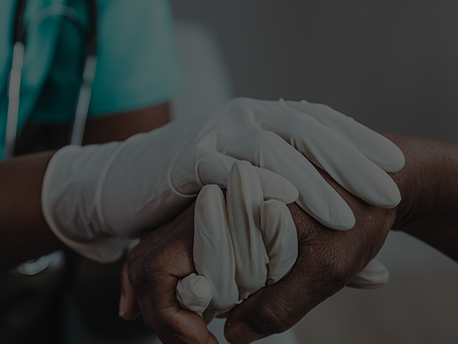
1. Estimate the depth separation of the point at [49, 0] relative to the point at [449, 162].
A) 15.0 centimeters
B) 21.2 centimeters
C) 29.8 centimeters
D) 42.1 centimeters
B
2. From this vantage point, how far off is the point at [417, 150]?
A) 506.5 centimeters
B) 68.5 centimeters
C) 133.5 centimeters
D) 260.0 centimeters
B
3. Say the depth of the white latex glove at [206, 156].
A) 132.0 centimeters
B) 66.0 centimeters
C) 264.0 centimeters
D) 33.0 centimeters
B
4. Measure the straight-line distance from the white latex glove at [206, 156] to the point at [305, 227].
A) 7.3 centimeters
B) 15.3 centimeters
A
5. 100 centimeters: is the point at [305, 227] farther than that from the camera?
A) Yes
B) No
B
6. Using depth, how far is the point at [49, 0] from the point at [449, 162]?
A) 22.8 centimeters
B) 61.9 centimeters
C) 37.6 centimeters
C
